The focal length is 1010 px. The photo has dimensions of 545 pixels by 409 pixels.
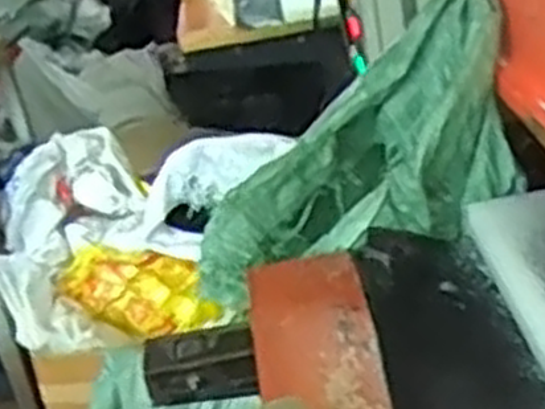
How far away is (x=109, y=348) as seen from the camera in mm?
1827

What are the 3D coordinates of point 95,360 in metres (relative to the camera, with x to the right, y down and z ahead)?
(-0.302, 0.273, 1.815)

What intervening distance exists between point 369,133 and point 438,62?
109mm

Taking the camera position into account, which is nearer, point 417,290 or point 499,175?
point 417,290

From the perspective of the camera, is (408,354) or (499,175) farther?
(499,175)

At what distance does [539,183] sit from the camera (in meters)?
1.086

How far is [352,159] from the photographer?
1155 millimetres

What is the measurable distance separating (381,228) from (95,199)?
3.332ft

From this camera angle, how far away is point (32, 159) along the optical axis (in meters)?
2.002

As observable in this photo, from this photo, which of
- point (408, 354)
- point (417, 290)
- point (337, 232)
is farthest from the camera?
point (337, 232)

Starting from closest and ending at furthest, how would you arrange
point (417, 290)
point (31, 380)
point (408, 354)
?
1. point (408, 354)
2. point (417, 290)
3. point (31, 380)

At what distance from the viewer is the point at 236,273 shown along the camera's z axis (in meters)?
1.124

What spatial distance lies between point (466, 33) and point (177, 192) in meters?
0.779

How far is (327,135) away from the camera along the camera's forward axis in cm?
110.7

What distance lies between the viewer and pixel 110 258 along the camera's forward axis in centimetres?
183.6

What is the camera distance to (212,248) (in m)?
1.104

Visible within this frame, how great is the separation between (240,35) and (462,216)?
1008 millimetres

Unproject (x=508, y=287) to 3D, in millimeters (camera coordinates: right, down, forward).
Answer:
(225, 79, 947)

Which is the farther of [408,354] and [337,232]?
[337,232]

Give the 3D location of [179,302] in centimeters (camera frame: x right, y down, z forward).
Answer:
(-16.6, 17.9, 188.4)

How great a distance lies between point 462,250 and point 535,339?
8.97 inches

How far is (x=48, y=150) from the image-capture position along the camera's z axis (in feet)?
6.642

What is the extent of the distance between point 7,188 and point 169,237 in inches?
13.00
